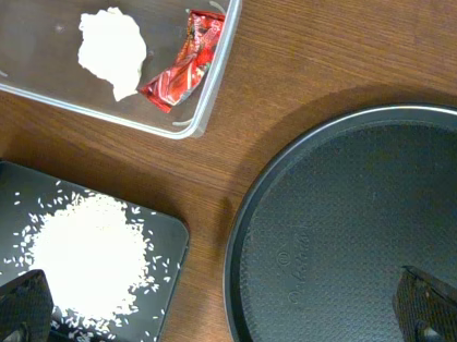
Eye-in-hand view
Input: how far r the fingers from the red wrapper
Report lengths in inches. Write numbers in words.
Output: twelve inches
